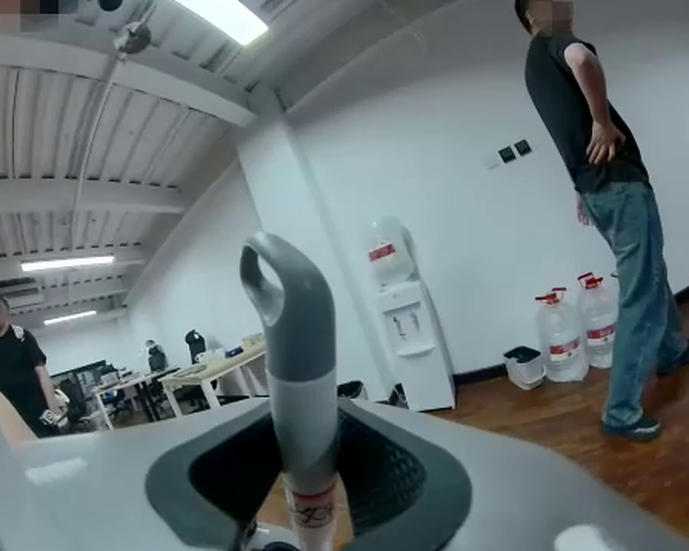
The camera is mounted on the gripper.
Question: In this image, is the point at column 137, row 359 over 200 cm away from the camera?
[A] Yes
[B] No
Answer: [A]

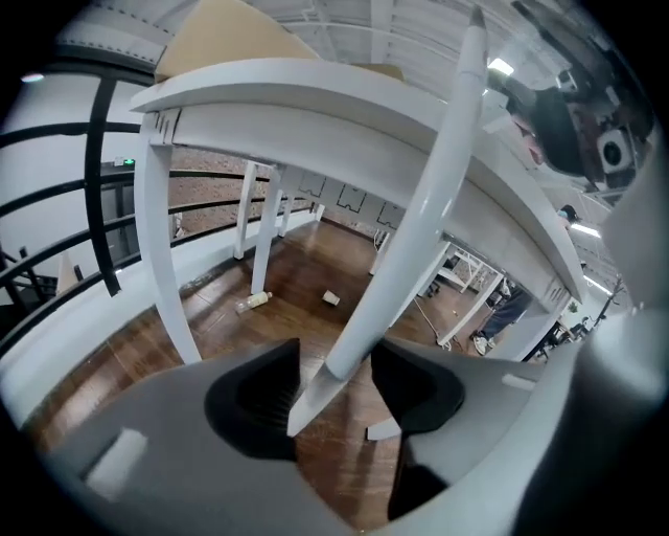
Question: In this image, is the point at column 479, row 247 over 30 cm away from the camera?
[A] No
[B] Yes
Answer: [A]

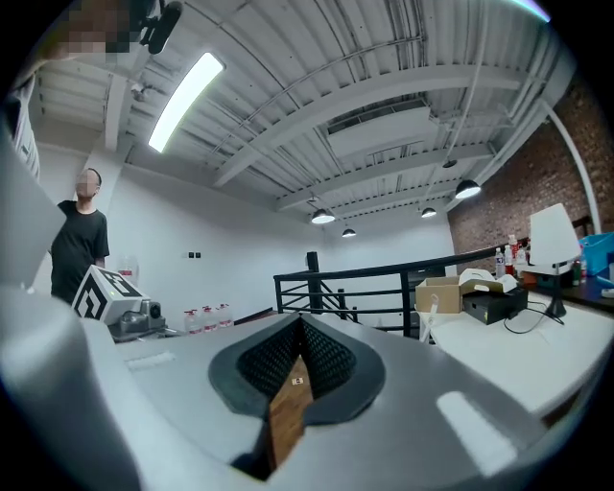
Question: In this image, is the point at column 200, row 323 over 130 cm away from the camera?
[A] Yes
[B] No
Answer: [A]

